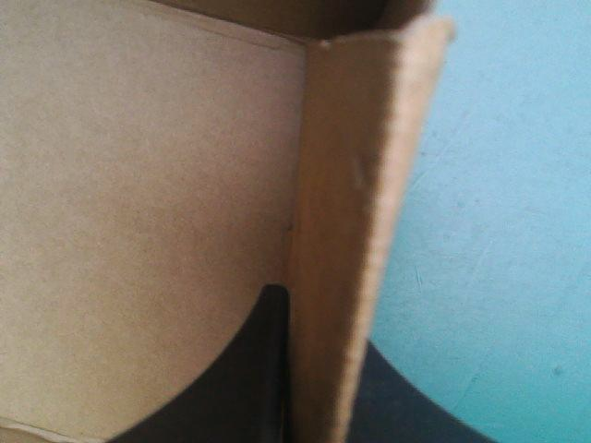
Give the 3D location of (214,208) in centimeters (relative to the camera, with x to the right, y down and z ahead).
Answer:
(-3.2, 0.3, 18.2)

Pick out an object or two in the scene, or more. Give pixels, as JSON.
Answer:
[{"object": "wall", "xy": [342, 232]}]

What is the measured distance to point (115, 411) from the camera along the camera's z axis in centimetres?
19.5

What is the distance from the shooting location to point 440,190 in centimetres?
20.2

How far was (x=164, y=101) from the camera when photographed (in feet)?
0.579

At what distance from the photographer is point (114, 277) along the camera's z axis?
0.186 m

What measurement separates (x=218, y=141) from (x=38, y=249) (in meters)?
0.086

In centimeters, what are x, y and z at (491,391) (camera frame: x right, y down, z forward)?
(9.1, 8.9, 21.3)

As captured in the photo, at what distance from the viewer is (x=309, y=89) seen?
17.3 centimetres

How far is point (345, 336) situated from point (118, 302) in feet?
0.418

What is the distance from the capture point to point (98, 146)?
181 millimetres

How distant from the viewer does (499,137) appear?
7.77 inches

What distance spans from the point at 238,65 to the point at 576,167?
148mm

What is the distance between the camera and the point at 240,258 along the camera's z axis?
185 mm

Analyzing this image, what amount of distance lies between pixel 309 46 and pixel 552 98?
0.348ft
